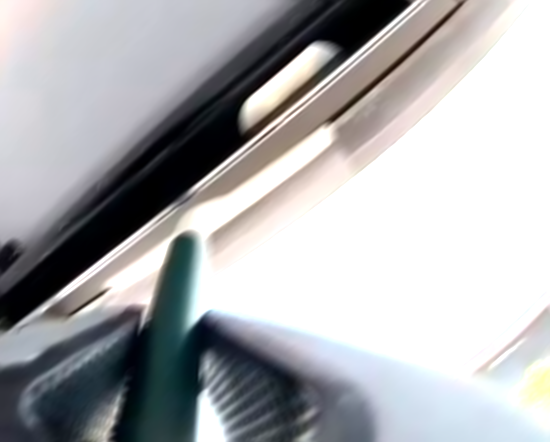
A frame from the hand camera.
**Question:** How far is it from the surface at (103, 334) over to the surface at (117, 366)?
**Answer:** They're about 16 mm apart.

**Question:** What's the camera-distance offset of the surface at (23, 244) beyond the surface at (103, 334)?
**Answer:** Approximately 250 mm.

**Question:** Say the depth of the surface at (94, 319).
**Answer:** Estimated at 88 mm.

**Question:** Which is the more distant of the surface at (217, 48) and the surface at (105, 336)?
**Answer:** The surface at (217, 48) is farther.

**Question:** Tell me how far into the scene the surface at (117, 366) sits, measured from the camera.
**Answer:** It's about 86 mm away.

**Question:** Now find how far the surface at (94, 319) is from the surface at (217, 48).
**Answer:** Just about 289 mm.

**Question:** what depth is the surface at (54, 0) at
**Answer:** Approximately 183 mm.

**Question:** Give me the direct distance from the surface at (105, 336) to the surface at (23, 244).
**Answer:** Estimated: 403 mm.

